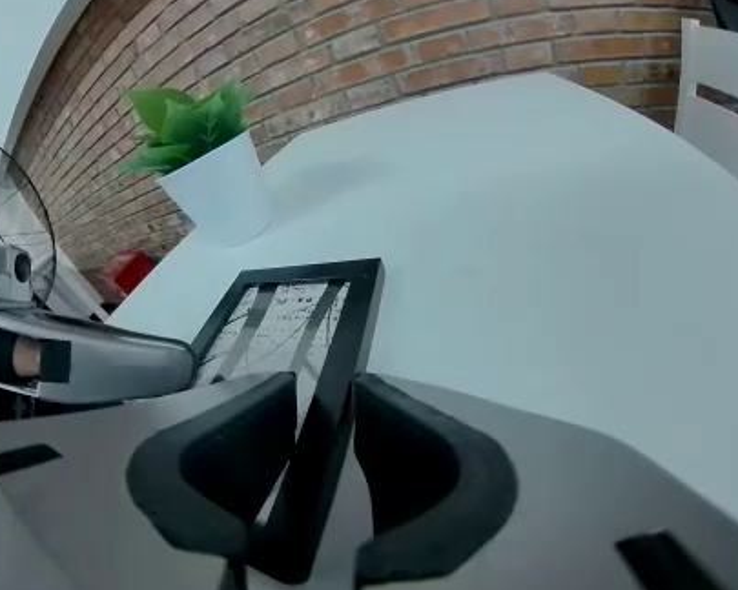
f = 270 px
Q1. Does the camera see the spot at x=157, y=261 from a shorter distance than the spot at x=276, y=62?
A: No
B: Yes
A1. A

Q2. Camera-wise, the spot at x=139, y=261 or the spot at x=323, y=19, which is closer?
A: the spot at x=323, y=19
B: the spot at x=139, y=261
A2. A

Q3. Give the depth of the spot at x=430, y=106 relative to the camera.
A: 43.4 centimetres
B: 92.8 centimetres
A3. A

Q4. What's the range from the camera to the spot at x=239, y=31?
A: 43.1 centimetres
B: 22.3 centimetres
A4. A

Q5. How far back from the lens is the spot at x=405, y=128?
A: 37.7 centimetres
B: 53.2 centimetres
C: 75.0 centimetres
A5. A

